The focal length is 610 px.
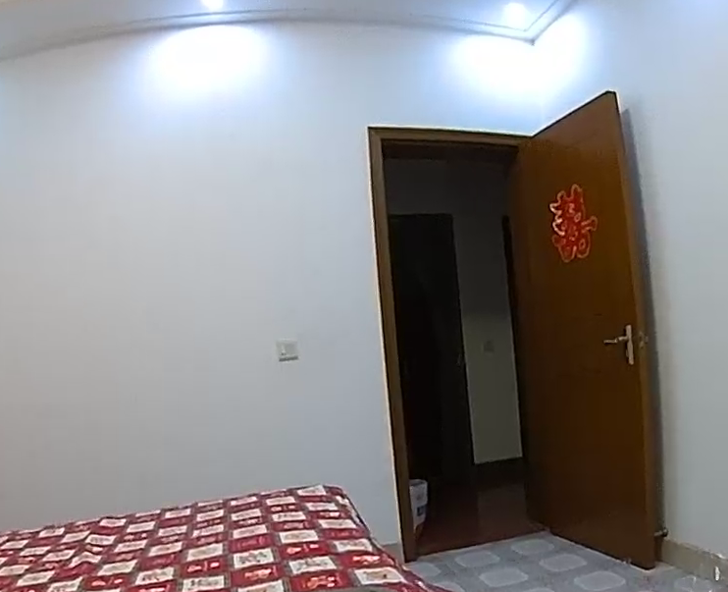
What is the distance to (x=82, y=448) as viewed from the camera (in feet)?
7.221

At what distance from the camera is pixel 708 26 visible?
1682 millimetres

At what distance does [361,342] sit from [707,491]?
147.8cm

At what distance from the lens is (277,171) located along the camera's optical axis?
8.371ft

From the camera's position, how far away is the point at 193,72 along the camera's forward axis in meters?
2.539

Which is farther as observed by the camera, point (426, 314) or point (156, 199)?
point (426, 314)

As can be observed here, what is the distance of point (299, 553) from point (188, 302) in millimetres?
1603

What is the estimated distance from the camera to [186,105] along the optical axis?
250.9 centimetres

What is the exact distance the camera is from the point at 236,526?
3.893ft

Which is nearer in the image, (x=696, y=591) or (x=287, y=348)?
(x=696, y=591)

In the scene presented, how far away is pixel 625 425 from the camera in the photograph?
2.144m

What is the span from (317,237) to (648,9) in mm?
1628

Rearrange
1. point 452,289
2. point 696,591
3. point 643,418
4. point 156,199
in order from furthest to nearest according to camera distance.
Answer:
point 452,289 → point 156,199 → point 643,418 → point 696,591

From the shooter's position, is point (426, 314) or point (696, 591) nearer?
point (696, 591)

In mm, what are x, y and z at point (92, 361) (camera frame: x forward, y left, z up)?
(2268, 1095, -200)

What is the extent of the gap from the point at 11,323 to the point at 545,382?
7.873 ft

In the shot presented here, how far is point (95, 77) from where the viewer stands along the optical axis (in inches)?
96.04

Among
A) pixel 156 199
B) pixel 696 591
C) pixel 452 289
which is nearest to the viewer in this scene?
pixel 696 591

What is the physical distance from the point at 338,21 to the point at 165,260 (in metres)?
1.375

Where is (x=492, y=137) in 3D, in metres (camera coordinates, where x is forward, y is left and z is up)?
(2.802, -0.576, 0.777)

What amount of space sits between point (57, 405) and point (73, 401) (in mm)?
72

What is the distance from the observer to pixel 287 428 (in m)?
2.397

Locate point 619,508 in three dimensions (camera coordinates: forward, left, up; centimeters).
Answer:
(216.1, -102.4, -82.2)
